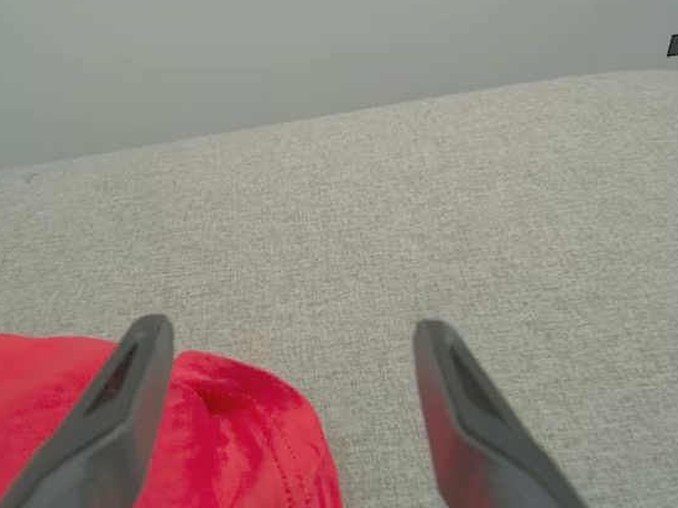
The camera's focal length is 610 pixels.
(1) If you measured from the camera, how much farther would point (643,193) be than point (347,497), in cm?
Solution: 11.1
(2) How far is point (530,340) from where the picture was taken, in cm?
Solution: 23.2
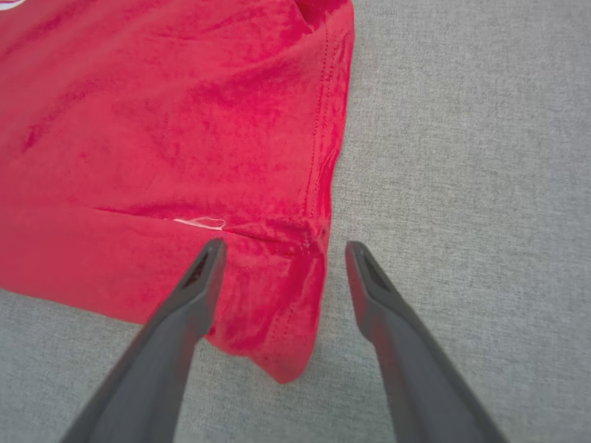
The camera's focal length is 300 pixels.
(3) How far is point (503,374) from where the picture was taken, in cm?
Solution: 14.0
